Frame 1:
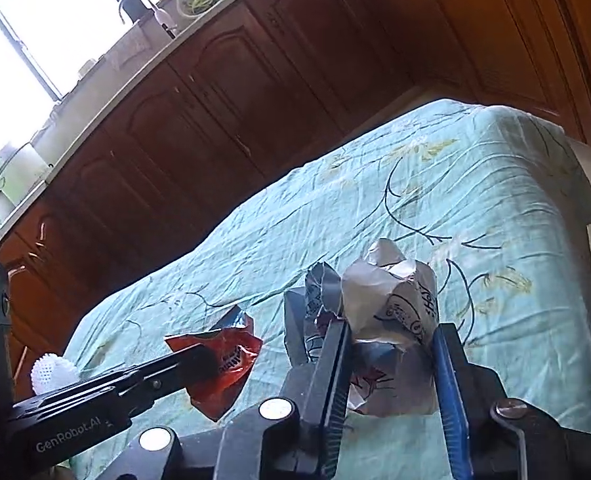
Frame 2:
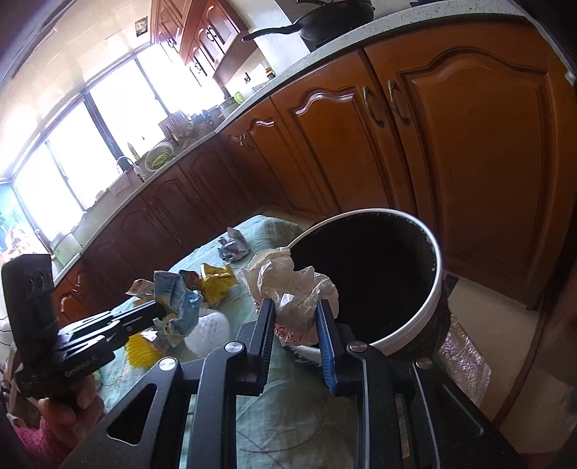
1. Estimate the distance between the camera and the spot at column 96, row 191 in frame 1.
150.0 cm
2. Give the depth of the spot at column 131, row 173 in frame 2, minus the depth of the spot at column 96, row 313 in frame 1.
87.4 cm
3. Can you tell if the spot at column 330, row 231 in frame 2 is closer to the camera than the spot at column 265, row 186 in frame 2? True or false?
True
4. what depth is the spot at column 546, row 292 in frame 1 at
16.4 cm
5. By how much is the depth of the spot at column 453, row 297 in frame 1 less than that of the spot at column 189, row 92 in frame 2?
147.7 cm
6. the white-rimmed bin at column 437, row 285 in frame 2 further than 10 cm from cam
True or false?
True
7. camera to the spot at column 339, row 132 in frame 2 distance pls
60.2 cm
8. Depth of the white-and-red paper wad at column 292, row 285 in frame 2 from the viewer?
13.1 cm
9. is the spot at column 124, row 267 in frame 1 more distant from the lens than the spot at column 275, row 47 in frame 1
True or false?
True
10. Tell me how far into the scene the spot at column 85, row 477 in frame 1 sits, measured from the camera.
35.1 cm
